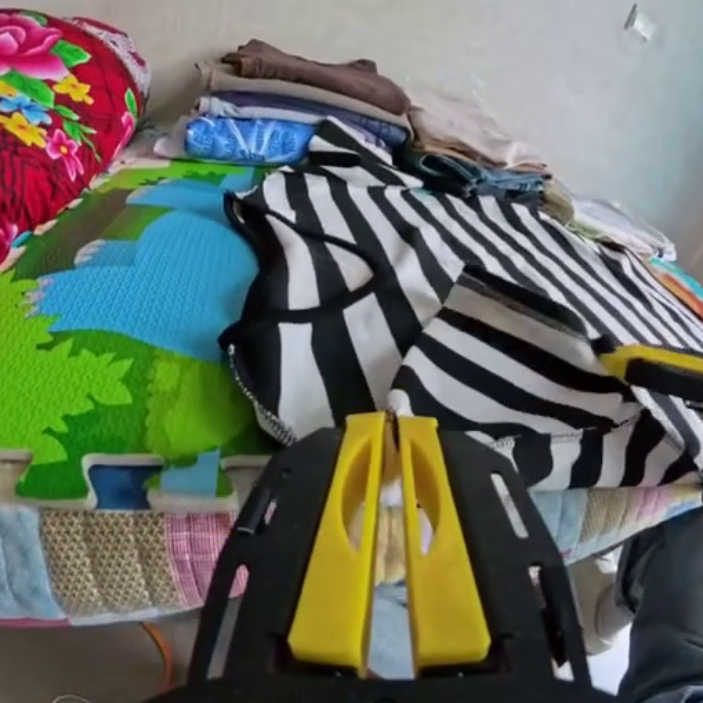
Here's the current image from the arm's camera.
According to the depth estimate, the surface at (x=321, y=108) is 65.7 centimeters from the camera.
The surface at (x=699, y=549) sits 37.8 centimeters from the camera.
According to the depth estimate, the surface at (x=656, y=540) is 52.3 centimeters from the camera.
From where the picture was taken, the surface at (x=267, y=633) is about 5.7 centimeters away.
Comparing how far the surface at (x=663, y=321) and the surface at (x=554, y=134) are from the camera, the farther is the surface at (x=554, y=134).
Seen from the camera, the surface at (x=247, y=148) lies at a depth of 62.8 centimeters.
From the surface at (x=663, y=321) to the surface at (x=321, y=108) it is 70.2 centimeters.
